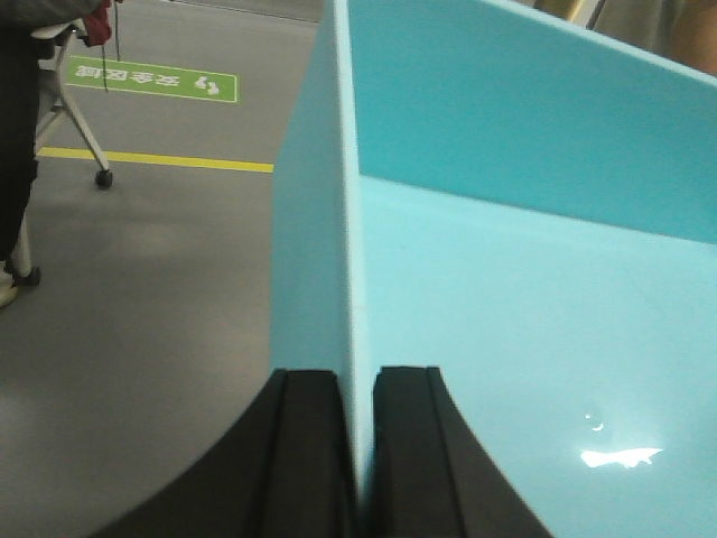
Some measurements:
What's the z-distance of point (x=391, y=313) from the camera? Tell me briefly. About 235 millimeters.
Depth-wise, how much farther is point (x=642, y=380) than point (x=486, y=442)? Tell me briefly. Just about 43 millimeters.
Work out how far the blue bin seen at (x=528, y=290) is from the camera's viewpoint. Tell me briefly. 265 millimeters or so.
